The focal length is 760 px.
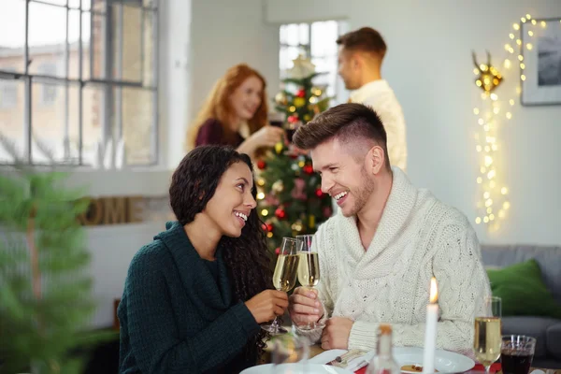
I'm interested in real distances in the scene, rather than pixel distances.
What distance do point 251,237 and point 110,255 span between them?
9.17 ft

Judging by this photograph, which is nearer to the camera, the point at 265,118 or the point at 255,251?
the point at 255,251

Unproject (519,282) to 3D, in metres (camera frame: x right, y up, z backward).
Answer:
(1.43, -0.57, -4.56)

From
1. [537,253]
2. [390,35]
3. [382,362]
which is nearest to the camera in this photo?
[382,362]

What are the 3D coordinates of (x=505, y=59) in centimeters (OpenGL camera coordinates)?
(163, 92, -554)

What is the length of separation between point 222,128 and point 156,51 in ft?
4.41

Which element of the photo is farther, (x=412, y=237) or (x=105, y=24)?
(x=105, y=24)

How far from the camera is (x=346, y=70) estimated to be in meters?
4.23

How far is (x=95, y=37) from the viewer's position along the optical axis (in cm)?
516

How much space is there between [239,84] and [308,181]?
893 millimetres

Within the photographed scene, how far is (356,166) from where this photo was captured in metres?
2.30

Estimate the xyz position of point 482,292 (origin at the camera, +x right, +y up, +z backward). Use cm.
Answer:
(55, -29, -208)

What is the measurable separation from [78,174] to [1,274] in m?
4.17

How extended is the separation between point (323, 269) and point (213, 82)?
360cm

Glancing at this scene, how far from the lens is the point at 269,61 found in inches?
252

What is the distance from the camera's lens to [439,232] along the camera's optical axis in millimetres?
2162

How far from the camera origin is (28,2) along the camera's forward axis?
4715 millimetres

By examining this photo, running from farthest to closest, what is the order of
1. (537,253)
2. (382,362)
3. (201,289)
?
(537,253), (201,289), (382,362)

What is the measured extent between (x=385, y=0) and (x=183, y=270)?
177 inches

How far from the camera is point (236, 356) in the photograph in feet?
6.58

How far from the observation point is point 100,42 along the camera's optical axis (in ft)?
17.0

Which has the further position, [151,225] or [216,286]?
[151,225]

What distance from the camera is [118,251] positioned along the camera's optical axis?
4.95m
